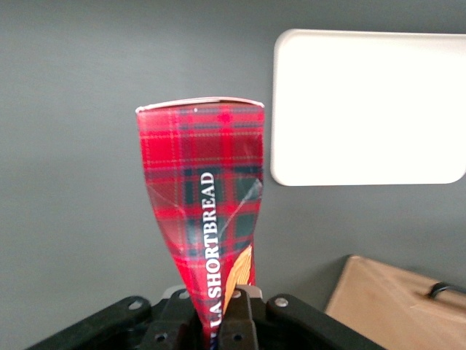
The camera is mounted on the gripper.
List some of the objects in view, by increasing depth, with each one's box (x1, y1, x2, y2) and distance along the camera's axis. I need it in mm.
1. wooden box: [325, 256, 466, 350], 434 mm
2. white rectangular tray: [271, 29, 466, 185], 512 mm

